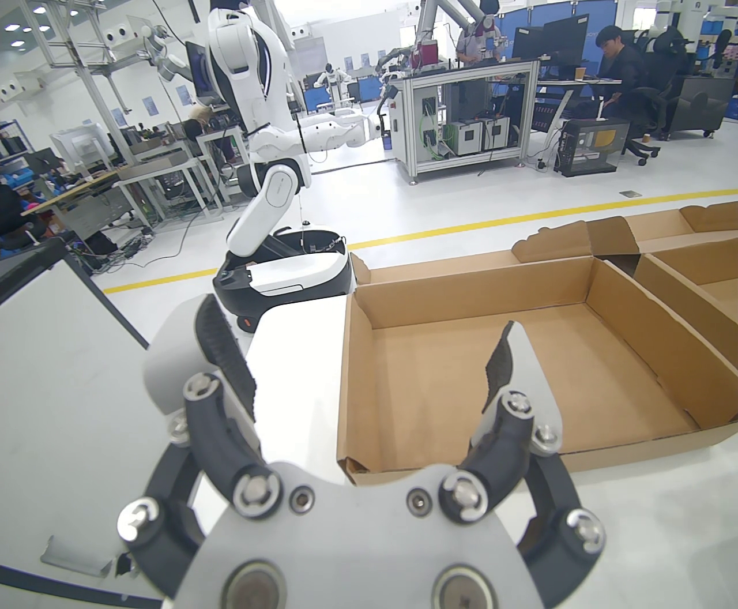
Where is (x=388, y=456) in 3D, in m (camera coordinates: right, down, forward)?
(0.027, 0.140, 0.257)

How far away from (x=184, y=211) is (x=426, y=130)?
3112mm

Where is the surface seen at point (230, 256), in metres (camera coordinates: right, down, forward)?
(-0.715, -0.290, 1.513)

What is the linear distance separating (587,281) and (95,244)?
4097mm

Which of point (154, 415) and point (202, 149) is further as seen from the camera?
point (202, 149)

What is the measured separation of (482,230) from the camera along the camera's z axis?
6.387 ft

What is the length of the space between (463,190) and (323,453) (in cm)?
276.1

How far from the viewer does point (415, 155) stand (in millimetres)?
2742

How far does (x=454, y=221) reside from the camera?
2.118 meters

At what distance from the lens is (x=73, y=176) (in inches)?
108.72

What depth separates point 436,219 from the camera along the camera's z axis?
2.198m

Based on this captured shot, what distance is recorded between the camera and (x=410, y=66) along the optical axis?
2.683 metres

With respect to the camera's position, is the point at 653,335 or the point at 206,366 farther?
the point at 653,335

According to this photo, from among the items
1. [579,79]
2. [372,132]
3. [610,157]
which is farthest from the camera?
[610,157]

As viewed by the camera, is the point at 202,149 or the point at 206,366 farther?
the point at 202,149

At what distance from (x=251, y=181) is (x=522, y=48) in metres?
3.137

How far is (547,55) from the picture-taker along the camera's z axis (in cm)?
226.8

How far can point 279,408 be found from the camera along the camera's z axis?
13.02 inches

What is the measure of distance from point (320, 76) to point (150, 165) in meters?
3.246

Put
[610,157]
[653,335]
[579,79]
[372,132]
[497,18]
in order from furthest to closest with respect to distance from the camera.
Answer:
[497,18]
[610,157]
[579,79]
[372,132]
[653,335]

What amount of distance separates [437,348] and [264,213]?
3.812 feet

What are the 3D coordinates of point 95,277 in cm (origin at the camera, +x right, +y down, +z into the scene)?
(-264.6, -31.0, 261.0)

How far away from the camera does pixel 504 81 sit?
2.669 m
